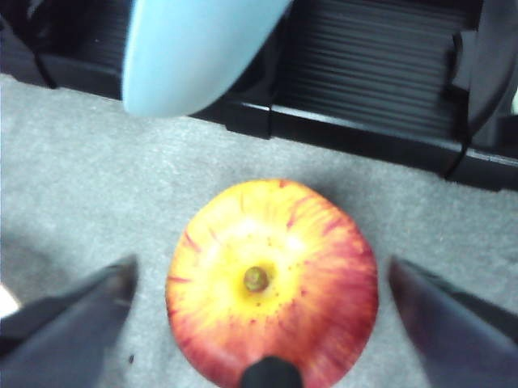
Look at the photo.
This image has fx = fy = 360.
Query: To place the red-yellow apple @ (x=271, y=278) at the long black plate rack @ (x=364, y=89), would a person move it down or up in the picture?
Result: up
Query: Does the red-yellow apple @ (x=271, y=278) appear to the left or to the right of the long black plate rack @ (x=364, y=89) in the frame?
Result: left
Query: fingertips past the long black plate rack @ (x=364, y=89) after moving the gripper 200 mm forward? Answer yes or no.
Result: yes
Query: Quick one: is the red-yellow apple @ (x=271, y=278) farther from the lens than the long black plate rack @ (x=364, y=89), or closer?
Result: closer
